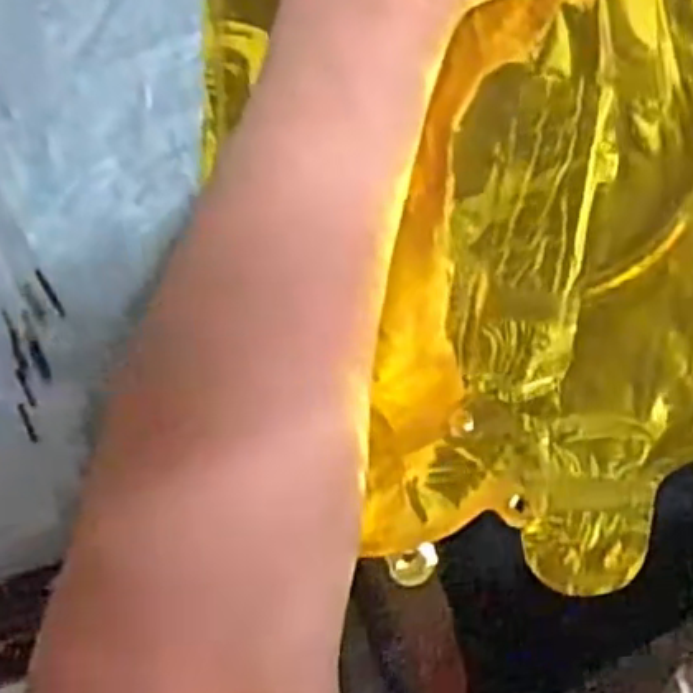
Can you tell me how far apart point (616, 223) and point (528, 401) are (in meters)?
0.069

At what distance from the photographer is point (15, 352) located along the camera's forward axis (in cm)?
36.9

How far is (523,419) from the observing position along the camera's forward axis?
31.0 centimetres

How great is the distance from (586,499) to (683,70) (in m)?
0.151

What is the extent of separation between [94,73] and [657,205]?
0.212 metres

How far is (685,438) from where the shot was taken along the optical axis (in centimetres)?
29.2

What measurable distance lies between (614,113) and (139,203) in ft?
0.573

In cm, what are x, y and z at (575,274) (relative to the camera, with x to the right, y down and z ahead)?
(7.9, -2.5, 31.9)

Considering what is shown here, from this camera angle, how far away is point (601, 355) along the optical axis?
0.310 m

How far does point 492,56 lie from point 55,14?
162 millimetres

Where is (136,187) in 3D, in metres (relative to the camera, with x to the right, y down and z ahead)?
(-0.073, -0.057, 0.372)

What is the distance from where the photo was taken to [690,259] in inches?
12.08

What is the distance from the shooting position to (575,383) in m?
0.310

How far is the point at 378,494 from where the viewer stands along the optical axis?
0.327 m

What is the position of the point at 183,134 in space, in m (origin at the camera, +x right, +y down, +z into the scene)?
(-0.056, -0.076, 0.371)

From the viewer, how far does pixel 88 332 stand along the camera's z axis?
1.198 ft

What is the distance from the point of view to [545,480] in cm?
30.1

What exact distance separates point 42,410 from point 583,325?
0.645ft
